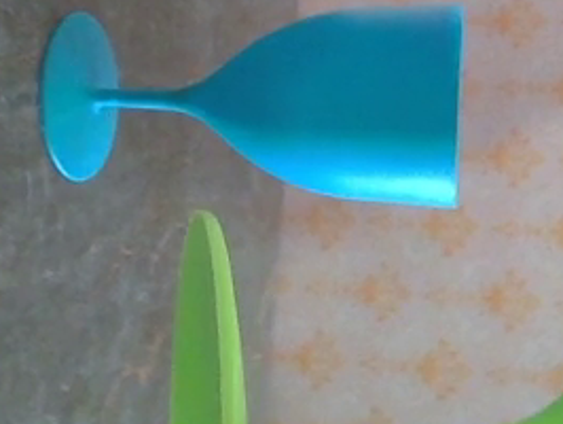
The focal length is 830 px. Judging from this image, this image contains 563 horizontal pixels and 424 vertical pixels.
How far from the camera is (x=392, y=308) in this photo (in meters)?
0.841

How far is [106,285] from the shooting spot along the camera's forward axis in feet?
1.356

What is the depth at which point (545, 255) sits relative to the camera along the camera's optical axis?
0.821 metres

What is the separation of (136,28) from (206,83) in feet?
0.342

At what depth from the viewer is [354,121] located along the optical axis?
309mm

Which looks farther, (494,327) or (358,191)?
(494,327)

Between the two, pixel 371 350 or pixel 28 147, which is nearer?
pixel 28 147

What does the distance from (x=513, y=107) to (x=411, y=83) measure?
0.577 meters

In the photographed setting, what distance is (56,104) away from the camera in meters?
0.344

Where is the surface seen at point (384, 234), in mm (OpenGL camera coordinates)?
(104, -22, -852)

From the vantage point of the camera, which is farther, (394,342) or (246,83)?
(394,342)

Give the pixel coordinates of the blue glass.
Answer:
[316, 109]

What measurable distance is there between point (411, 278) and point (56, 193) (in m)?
0.542

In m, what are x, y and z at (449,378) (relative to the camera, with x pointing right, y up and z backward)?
(0.164, -0.161, -0.823)

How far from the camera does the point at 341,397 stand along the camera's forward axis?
0.840 metres

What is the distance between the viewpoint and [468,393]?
819 mm

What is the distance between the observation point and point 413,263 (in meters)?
0.843

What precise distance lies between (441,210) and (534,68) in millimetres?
173
